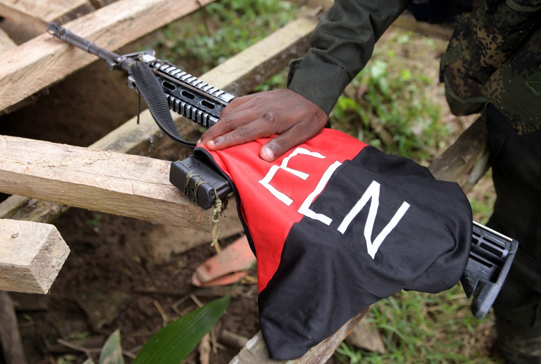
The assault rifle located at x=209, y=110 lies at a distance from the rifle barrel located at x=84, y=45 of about 28.5 centimeters.
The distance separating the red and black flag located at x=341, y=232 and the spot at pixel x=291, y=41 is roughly 64.7 centimeters.
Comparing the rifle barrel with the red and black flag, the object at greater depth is the rifle barrel.
